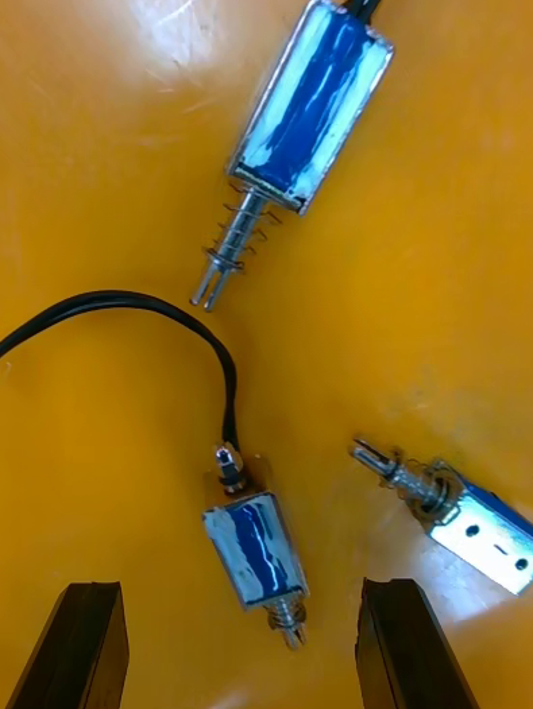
Tell me how far into the scene pixel x=467, y=355 sits, measured from the camera. 4.6 in
Judging from the image, how far is pixel x=145, y=401 from pixel x=448, y=158? 3.1 in
Distance of pixel x=320, y=685 from the lens? 5.9 in
What's the as-the-crow-flies distance from pixel x=105, y=303 to pixel x=320, y=685? 4.8 in
